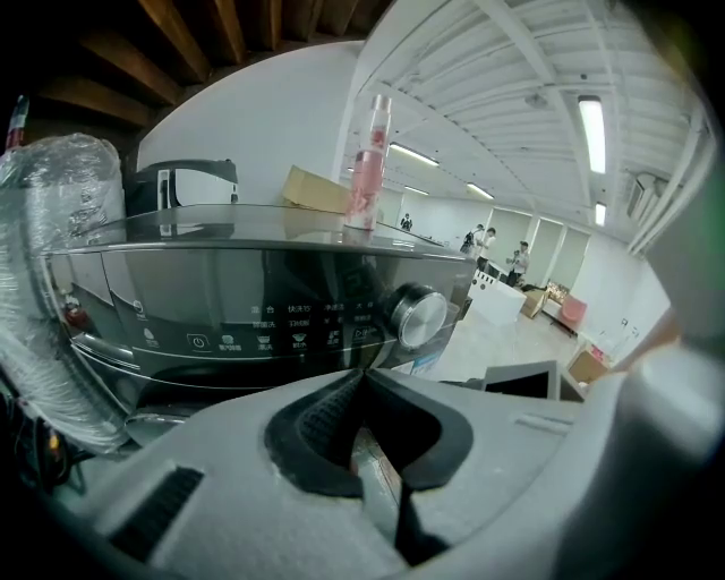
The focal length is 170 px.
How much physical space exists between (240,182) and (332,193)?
33.60 inches

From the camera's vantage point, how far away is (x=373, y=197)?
0.755 feet

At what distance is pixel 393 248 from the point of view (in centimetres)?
14.0

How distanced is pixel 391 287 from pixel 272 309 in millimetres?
97

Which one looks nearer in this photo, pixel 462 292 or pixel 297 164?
pixel 462 292

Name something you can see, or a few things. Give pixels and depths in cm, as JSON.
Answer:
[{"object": "control panel", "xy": [283, 322], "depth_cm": 11.9}]

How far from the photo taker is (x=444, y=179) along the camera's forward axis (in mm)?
4212

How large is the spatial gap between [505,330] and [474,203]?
432.2cm

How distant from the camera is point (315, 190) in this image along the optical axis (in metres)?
0.810

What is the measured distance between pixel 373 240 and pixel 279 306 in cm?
10.0

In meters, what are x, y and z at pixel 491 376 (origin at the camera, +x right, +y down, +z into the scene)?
(0.101, 0.072, 0.106)

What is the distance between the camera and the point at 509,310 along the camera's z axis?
238.9 cm

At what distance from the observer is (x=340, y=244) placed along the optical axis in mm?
120

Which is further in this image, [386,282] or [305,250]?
[386,282]

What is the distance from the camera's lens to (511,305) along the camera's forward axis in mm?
2332

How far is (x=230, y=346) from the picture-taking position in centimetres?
11.0

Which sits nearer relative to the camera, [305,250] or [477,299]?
[305,250]

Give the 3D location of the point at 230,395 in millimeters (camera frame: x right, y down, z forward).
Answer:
(-133, 111, 129)
